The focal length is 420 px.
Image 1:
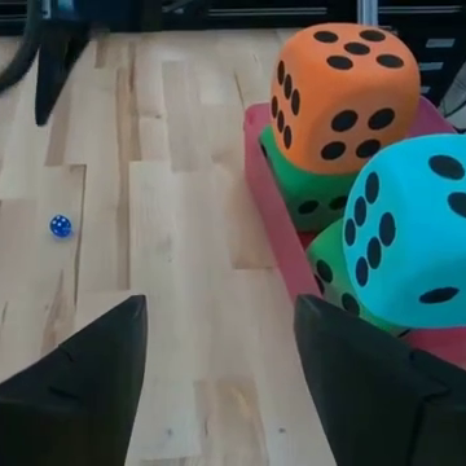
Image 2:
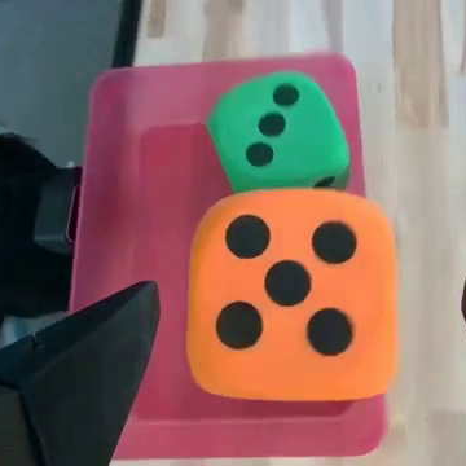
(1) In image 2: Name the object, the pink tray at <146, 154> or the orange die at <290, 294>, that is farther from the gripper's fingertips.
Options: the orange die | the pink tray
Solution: the pink tray
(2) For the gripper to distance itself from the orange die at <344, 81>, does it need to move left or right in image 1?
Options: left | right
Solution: left
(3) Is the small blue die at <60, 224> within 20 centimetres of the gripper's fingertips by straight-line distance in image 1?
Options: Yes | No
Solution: No
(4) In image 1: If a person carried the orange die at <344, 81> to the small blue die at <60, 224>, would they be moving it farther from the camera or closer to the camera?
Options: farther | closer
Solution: farther
